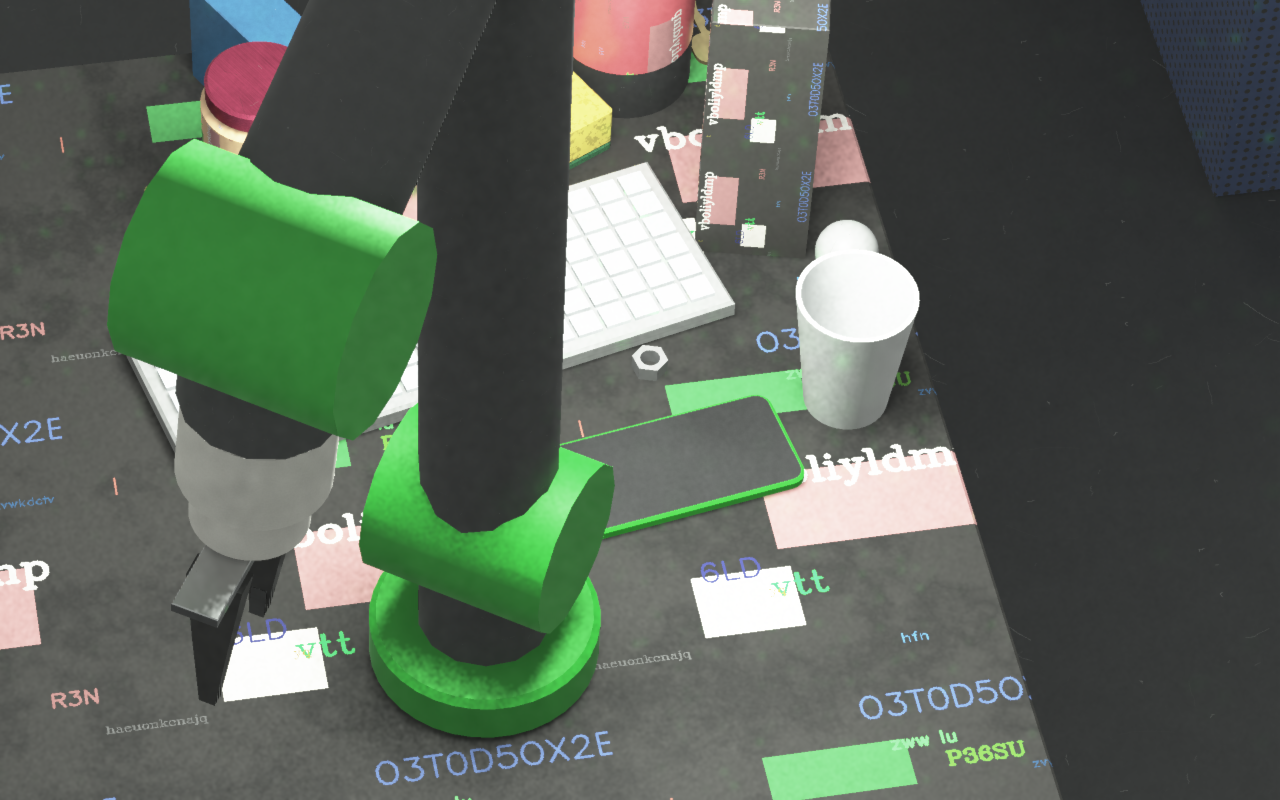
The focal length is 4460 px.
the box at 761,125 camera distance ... 8.9 feet
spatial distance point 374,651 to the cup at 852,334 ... 1.2 feet
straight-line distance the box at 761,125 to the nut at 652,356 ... 0.5 feet
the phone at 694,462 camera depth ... 8.8 feet
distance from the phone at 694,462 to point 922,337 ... 4.3 feet
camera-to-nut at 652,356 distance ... 9.0 feet
